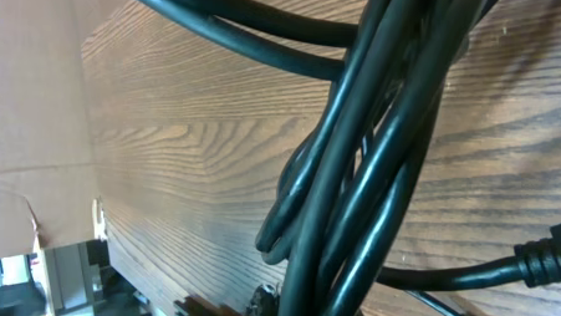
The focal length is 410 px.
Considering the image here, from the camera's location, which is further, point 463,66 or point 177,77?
point 177,77

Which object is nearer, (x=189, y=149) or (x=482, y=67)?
(x=482, y=67)

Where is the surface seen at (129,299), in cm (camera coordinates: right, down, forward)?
(-131.8, 125.1, 369.1)

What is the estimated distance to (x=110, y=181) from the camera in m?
0.747

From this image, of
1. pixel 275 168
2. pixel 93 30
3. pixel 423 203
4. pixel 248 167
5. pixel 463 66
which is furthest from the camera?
pixel 93 30

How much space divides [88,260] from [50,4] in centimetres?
326.8

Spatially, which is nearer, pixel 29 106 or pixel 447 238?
pixel 447 238

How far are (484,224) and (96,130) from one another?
2.428 ft

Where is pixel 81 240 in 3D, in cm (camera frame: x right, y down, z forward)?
(-38.0, 15.9, 81.2)

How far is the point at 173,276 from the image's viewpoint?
21.14 inches

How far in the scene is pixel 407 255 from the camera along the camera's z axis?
0.711ft

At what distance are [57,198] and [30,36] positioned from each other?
0.293 meters

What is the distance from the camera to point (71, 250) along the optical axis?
3.503 metres

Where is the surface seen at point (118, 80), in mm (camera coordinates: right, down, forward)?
(-235, -114, 618)

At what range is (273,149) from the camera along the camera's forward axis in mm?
310

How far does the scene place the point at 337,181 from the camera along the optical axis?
6.6 cm

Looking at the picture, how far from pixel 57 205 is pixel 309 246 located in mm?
835

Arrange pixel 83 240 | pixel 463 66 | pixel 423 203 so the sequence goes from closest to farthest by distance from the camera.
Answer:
pixel 463 66 → pixel 423 203 → pixel 83 240

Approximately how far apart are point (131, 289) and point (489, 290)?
155.63 inches

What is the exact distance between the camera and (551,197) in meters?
0.152

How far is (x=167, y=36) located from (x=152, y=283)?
36.7cm

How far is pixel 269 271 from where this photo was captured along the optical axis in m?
0.339

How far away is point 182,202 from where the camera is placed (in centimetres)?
47.6
